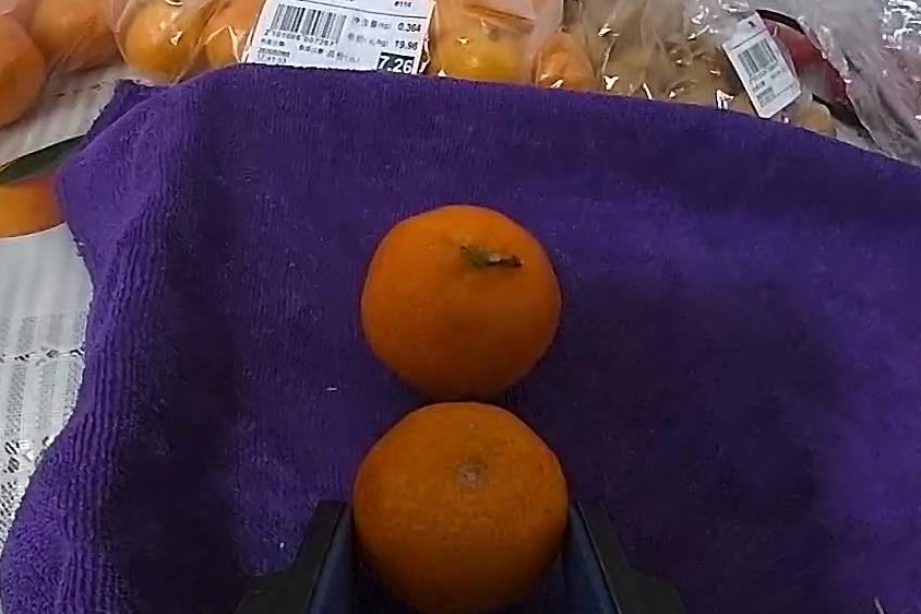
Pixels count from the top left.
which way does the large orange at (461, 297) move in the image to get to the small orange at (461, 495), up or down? Down.
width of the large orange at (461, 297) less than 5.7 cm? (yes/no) Yes.
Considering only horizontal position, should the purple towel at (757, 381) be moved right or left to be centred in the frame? Left.
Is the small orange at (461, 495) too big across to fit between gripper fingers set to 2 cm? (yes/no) Yes.
